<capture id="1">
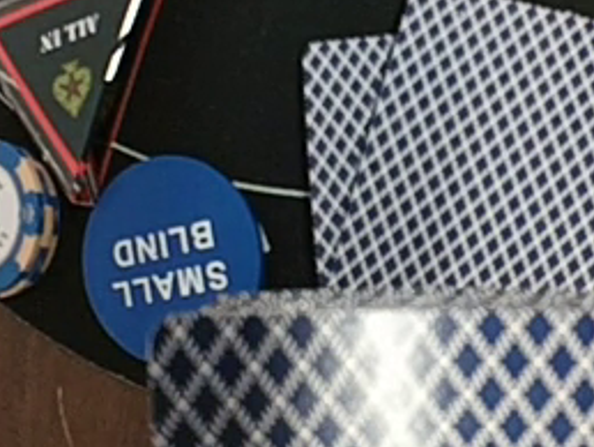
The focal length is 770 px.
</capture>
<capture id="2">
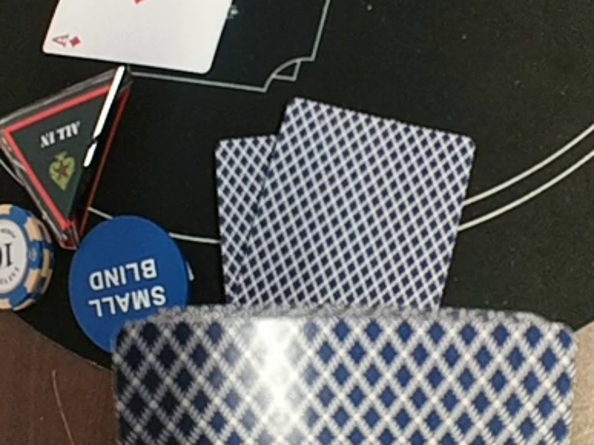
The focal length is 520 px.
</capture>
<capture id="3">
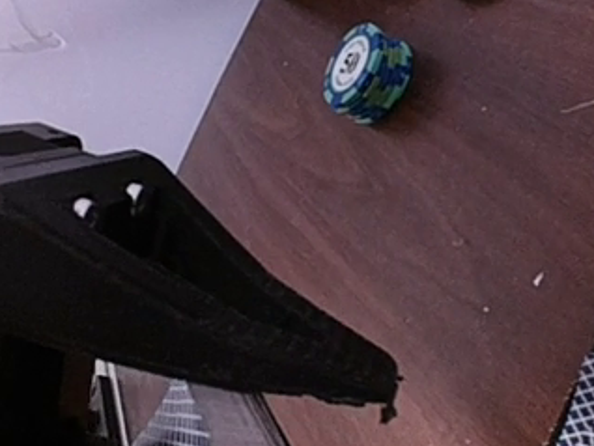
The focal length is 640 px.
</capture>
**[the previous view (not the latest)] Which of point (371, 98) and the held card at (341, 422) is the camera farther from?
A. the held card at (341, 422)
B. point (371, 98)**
B. point (371, 98)

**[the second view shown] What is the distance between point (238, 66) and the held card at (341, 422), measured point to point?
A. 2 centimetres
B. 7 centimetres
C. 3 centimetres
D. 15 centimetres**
D. 15 centimetres

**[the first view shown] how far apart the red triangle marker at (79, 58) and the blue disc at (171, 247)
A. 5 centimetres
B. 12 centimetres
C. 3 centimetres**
A. 5 centimetres

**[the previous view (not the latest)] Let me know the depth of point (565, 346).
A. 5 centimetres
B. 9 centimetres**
A. 5 centimetres

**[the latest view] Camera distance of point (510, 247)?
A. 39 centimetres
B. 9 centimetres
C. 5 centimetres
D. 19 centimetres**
D. 19 centimetres

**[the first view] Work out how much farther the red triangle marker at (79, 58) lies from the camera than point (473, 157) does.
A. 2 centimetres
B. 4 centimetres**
B. 4 centimetres

